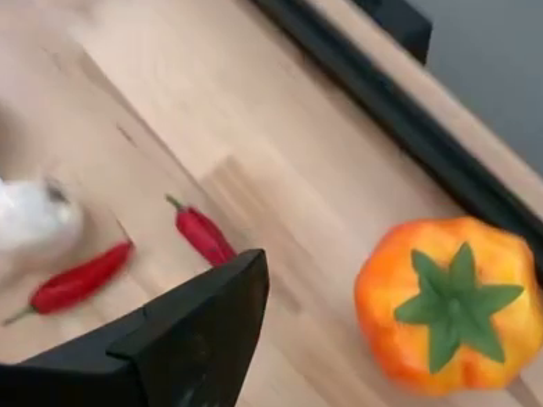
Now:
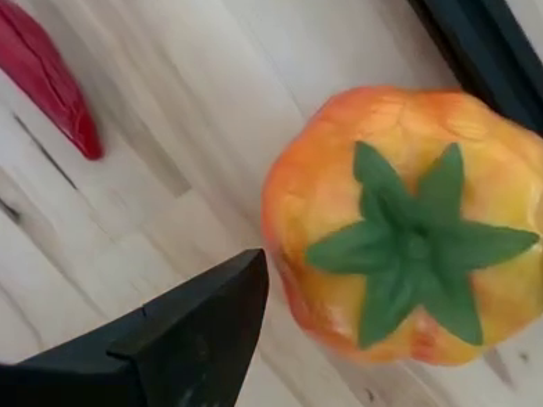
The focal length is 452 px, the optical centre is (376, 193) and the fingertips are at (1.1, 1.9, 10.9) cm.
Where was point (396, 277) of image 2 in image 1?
[446, 325]
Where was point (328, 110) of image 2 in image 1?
[391, 235]
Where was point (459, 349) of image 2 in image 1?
[492, 369]
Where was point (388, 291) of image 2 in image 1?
[443, 334]
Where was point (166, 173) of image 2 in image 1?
[287, 301]
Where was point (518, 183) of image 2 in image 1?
[507, 260]
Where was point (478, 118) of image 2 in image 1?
[477, 229]
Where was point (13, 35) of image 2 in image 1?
[204, 230]
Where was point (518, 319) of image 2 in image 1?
[525, 341]
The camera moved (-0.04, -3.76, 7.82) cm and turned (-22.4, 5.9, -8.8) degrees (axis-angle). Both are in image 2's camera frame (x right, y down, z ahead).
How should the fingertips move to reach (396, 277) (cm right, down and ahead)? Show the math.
Same point in image 1: (446, 325)
Lens distortion: small
Without the rotation = (446, 325) rotated by (22.4, -5.9, 8.8) degrees = (390, 150)
Disparity in y = 150 - 277 = -127 px
Pixels from centre = 150 - 193 = -43 px
Depth = (focal length · move down - pixels from centre · move ahead) / disparity = (452 · (-3.76) - (-43) · 7.82) / (-127) = (-1699.52 - (-336.26)) / (-127) = -1363.26 / (-127) = 10.7 cm
Right of the camera = (x - centre x) · depth / focal length = (396 - 376) · 10.7 / 452 = 0.5 cm
Down from the camera = (y - centre y) · depth / focal length = (277 - 193) · 10.7 / 452 = 2.0 cm
Offset = (right, down, depth) - fingertips = (0.5, 2.0, 10.7) - (1.1, 1.9, 10.9) = (-0.6, 0.1, -0.2) cm
If I closed now, would that point be between the fingertips? yes
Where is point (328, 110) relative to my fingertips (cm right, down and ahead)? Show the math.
Same point in image 1: (391, 235)
Lens distortion: small
Without the rotation = (391, 235) rotated by (22.4, -5.9, 8.8) degrees = (351, 53)
Disparity in y = 53 - 110 = -57 px
Pixels from centre = 53 - 193 = -140 px
Depth = (focal length · move down - pixels from centre · move ahead) / disparity = (452 · (-3.76) - (-140) · 7.82) / (-57) = (-1699.52 - (-1094.8)) / (-57) = -604.72 / (-57) = 10.6 cm
Right of the camera = (x - centre x) · depth / focal length = (328 - 376) · 10.6 / 452 = -1.1 cm
Down from the camera = (y - centre y) · depth / focal length = (110 - 193) · 10.6 / 452 = -1.9 cm
Offset = (right, down, depth) - fingertips = (-1.1, -1.9, 10.6) - (1.1, 1.9, 10.9) = (-2.2, -3.8, -0.3) cm
If I closed now, would that point be between the fingertips? no
